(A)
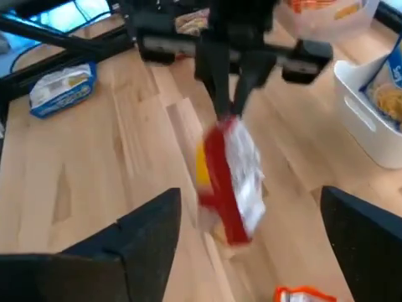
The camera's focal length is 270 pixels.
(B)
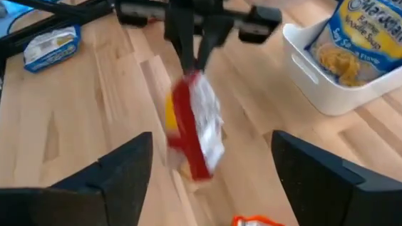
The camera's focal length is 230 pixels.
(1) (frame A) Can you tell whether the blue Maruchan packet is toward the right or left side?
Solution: left
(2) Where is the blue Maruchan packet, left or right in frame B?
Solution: left
